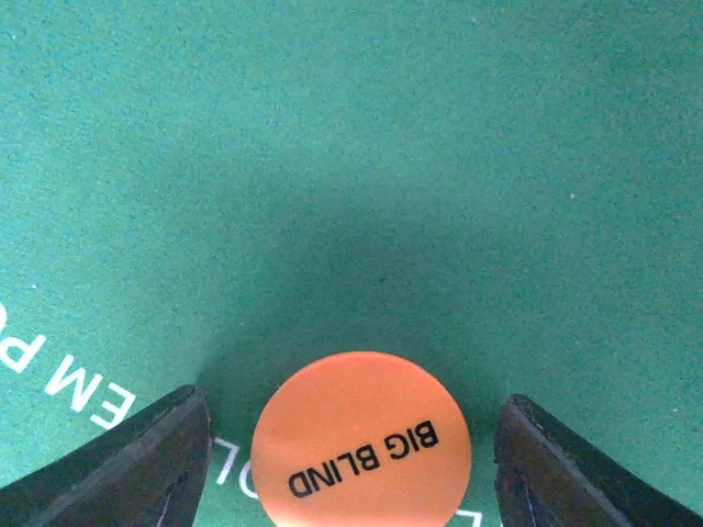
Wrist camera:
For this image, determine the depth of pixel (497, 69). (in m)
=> 0.091 metres
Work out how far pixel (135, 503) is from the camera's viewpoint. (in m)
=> 0.066 metres
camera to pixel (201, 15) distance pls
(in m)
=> 0.089 metres
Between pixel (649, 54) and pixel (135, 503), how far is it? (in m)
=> 0.130 metres
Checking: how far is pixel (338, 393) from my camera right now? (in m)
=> 0.092 metres
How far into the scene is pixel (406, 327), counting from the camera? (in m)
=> 0.096 metres
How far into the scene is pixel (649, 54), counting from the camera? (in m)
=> 0.091 metres
